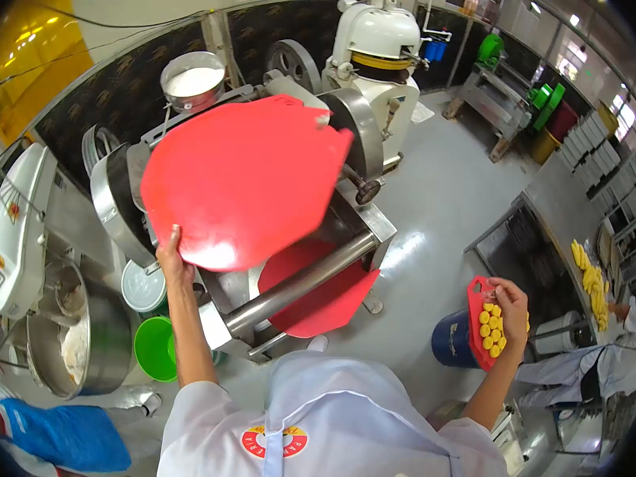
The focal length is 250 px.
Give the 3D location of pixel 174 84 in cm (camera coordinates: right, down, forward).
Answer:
(-53.5, -57.9, 66.3)

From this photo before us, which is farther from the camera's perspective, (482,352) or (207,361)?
(482,352)

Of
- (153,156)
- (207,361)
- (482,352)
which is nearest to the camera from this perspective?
(207,361)

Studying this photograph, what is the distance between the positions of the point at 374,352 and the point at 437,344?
1.533 ft

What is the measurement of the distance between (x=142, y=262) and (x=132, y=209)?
175mm

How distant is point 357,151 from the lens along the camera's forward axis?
0.787 metres

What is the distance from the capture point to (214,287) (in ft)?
3.391

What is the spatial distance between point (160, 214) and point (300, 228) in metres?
0.299

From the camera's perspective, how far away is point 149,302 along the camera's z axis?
0.843 metres

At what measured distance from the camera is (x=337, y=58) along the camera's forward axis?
1.054 metres

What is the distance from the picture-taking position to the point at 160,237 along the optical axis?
427 millimetres

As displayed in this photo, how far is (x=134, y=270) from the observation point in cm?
90.2

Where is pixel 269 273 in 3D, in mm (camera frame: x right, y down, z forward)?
(-215, 155, 1068)

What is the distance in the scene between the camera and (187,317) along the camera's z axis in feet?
1.292

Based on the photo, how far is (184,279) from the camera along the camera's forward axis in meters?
0.418

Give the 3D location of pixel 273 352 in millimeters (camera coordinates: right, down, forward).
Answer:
(-260, 689, 1340)

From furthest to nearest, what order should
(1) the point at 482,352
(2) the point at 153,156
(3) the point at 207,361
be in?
1. (1) the point at 482,352
2. (2) the point at 153,156
3. (3) the point at 207,361

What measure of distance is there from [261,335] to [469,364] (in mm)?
1160

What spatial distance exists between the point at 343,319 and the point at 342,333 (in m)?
0.397

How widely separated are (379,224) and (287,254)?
464mm

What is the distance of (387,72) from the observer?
1117 mm
